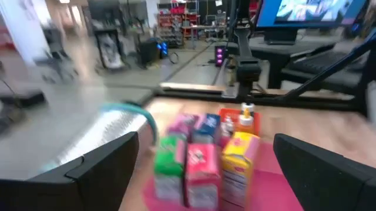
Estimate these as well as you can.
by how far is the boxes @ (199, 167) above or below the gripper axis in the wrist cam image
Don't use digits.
Ten centimetres down.
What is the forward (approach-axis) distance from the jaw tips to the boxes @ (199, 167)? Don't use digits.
Eleven centimetres.
